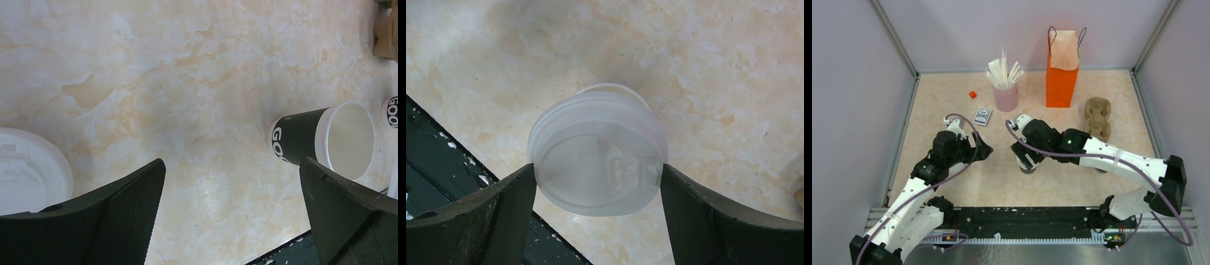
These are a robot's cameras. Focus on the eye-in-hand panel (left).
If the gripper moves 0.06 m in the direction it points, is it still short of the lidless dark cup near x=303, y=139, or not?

yes

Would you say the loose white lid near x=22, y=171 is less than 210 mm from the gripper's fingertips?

yes

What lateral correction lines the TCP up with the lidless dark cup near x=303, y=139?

8.0 cm to the right

